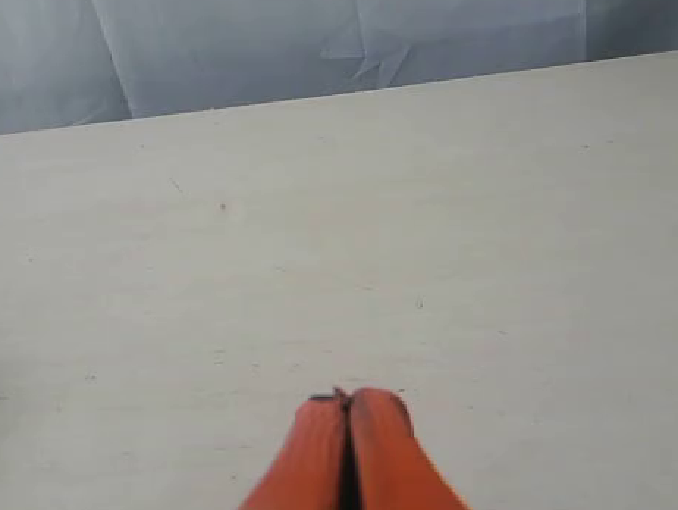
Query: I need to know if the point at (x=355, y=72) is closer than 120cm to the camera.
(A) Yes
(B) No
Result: A
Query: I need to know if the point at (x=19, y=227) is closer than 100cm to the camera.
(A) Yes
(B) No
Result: A
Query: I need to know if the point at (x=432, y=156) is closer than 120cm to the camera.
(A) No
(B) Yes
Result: B
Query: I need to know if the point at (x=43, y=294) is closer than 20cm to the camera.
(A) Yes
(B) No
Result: B
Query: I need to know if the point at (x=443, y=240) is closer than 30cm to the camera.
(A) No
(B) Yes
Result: A
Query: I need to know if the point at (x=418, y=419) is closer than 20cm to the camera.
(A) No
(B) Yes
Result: A
